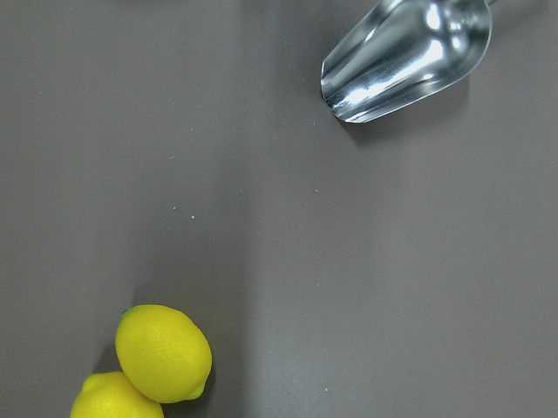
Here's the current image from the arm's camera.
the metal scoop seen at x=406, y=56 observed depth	36.1 cm
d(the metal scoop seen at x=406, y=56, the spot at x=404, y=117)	5.4 cm
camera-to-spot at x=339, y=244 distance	37.7 cm
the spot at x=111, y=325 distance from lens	38.0 cm
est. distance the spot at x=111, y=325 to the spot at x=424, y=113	35.6 cm
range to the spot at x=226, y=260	38.0 cm
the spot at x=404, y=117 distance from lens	38.0 cm
